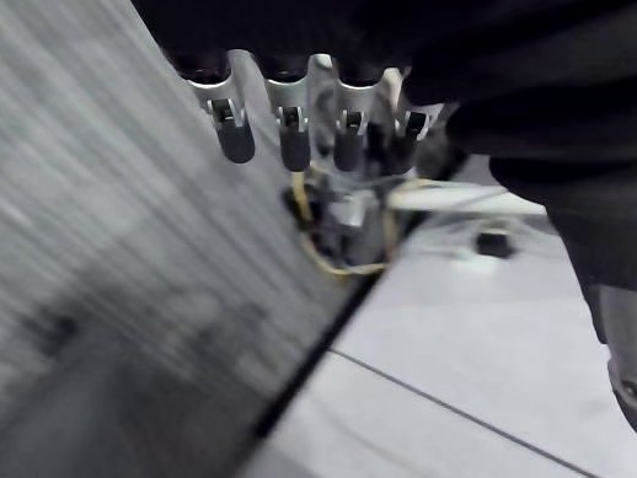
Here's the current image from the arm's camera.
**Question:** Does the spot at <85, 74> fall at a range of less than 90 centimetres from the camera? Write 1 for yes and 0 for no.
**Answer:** 1

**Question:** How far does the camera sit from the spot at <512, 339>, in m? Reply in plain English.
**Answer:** From the lens, the spot at <512, 339> is about 0.617 metres away.

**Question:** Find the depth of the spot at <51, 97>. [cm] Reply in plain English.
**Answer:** In camera coordinates, the spot at <51, 97> has a depth of 49.7 centimetres.

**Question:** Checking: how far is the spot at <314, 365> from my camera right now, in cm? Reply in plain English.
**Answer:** From the viewpoint of this photo, the spot at <314, 365> is 81.2 centimetres away.

